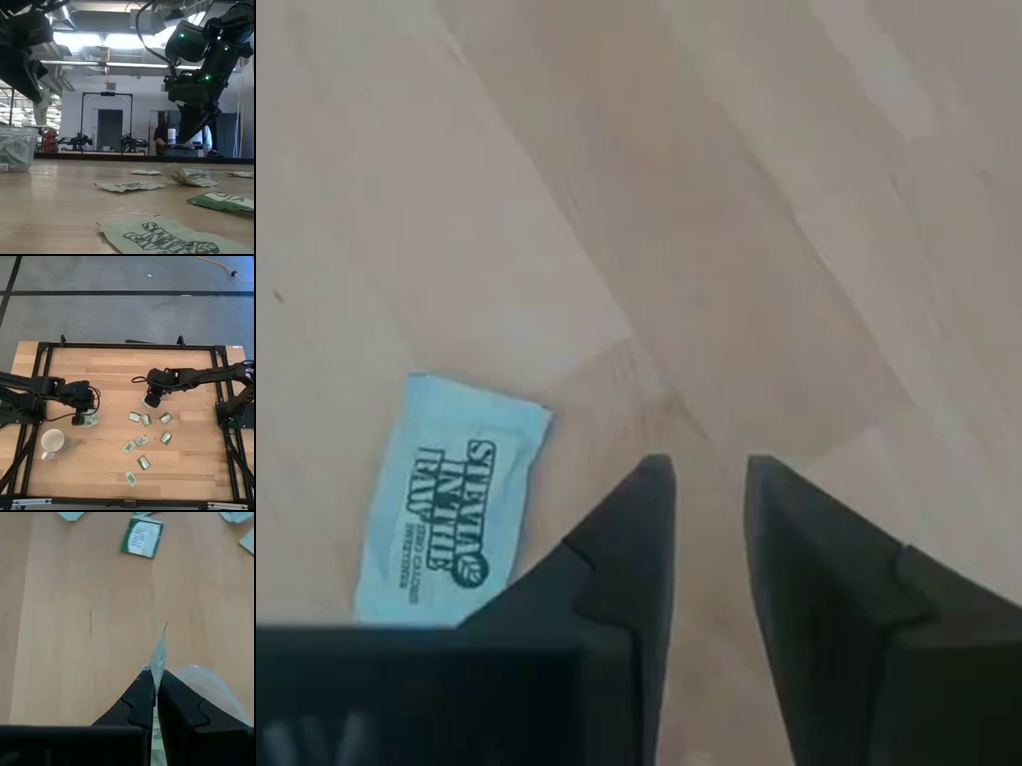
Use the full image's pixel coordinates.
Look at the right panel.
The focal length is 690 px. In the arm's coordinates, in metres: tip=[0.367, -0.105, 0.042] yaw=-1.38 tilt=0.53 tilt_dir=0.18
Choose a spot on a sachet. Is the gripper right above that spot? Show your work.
Sachet: at (450, 501)
Going straight down, the gripper lands at: (678, 497)
Error right in the image ≈ -0.052 m
Error up in the image ≈ -0.001 m
Image right, in the arm's axes = (cos(yaw), sin(yaw)) = (cos(-1.38), sin(-1.38)) = (0.190, -0.982)
Image up, in the arm's axes = (-sin(yaw), cos(yaw)) = (0.982, 0.190)
Move = error right * image right + error up * image up = -0.052 * (0.190, -0.982) + (-0.001) * (0.982, 0.190) = (-0.011, 0.051) m
New position = tip + move = (0.367, -0.105) + (-0.011, 0.051) = (0.356, -0.054) m
Distance to move = sqrt((-0.011)^2 + 0.051^2) = 0.052 m
Lined up (within 0.02 m)? 0.052 >= 0.02, so no
